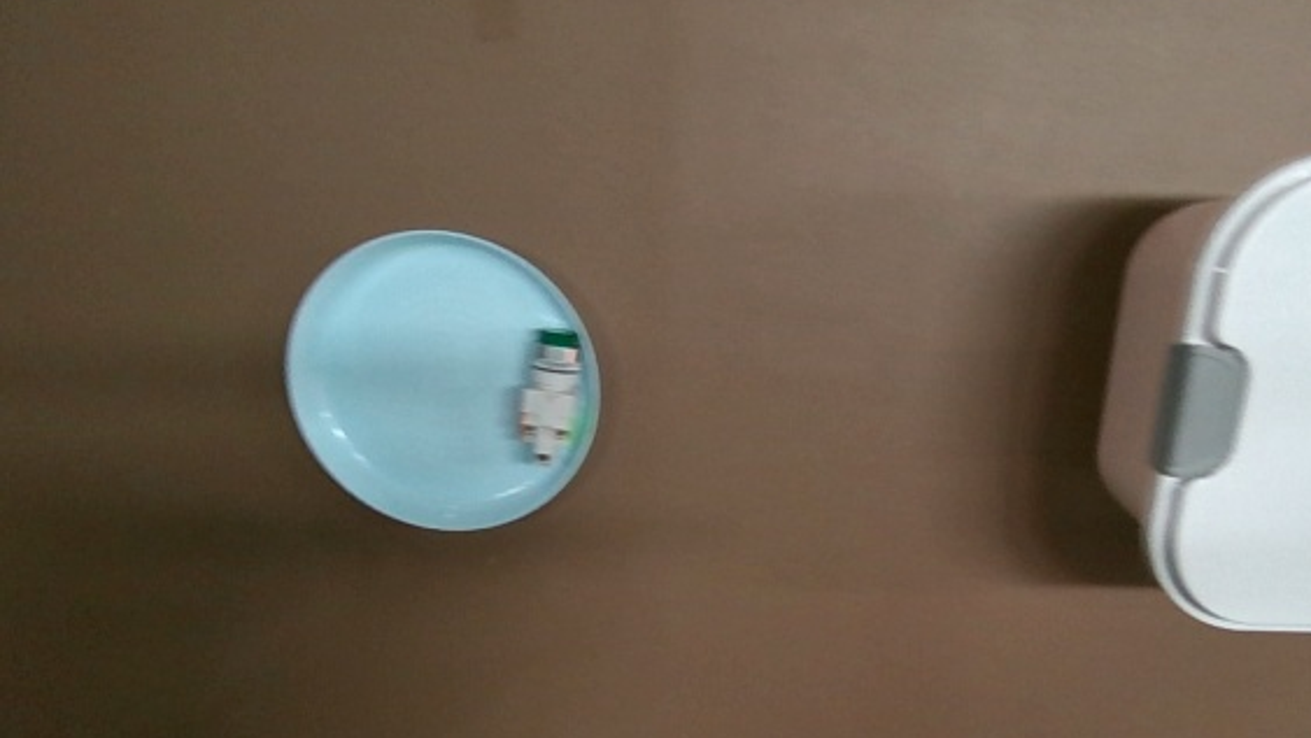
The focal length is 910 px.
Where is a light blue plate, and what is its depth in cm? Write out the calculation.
Position in the image: (415, 329)
Endpoints: (287, 380), (599, 380)
Apparent size = 599 - 287 = 312 px
Actual size ≈ 18.9 cm
Depth = focal length × actual size / apparent size = 910 × 18.9 / 312 = 55.1 cm
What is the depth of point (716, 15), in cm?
50.4
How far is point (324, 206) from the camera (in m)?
0.526
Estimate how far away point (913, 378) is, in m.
0.577
